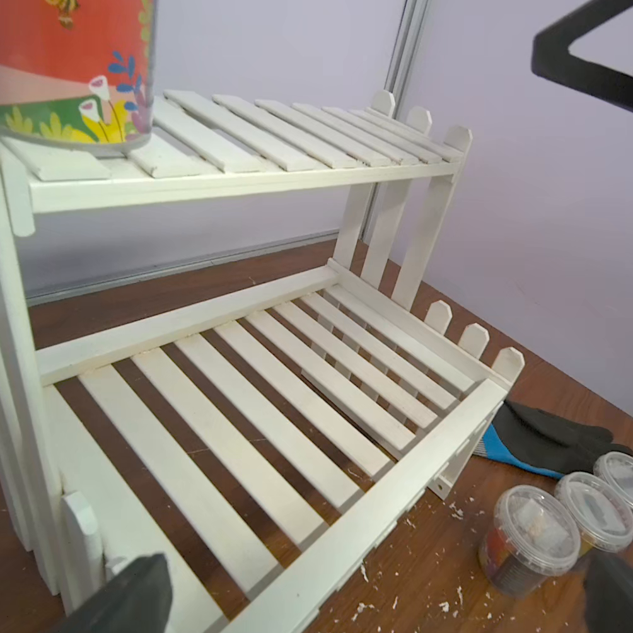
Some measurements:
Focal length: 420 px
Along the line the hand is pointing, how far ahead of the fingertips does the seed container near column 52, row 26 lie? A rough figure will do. 77 mm
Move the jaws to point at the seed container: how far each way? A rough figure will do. 86 mm to the left; 104 mm up
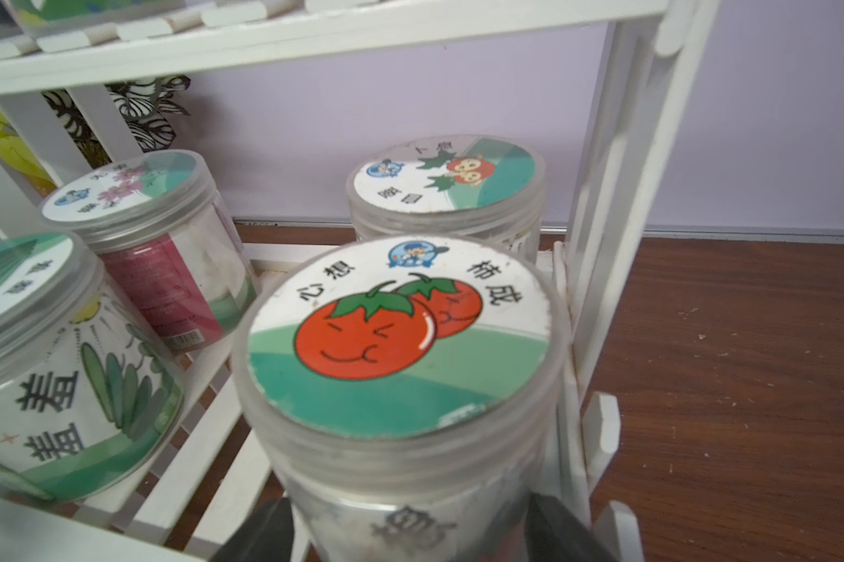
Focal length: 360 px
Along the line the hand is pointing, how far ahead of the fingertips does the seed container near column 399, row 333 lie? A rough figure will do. 18 mm
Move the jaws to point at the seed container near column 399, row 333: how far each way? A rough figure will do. 4 mm to the left; 43 mm up
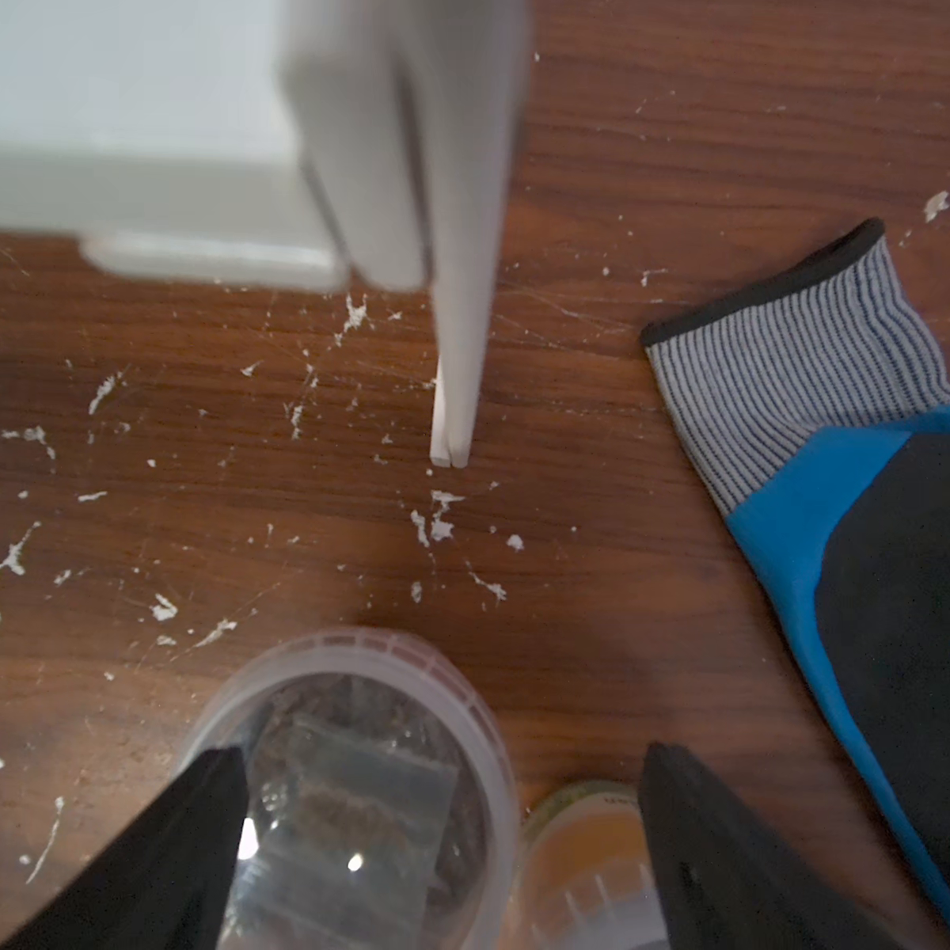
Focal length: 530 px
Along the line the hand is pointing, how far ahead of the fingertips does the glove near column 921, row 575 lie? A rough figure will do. 63 mm
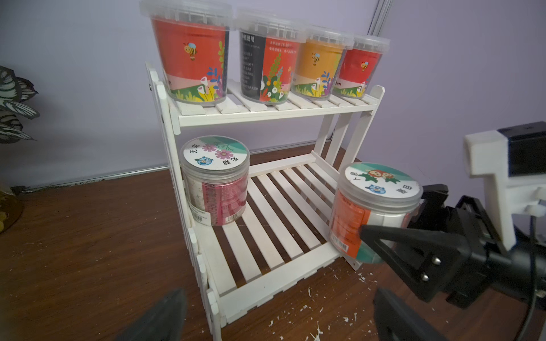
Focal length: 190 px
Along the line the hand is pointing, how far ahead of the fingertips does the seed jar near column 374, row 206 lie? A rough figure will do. 100 mm
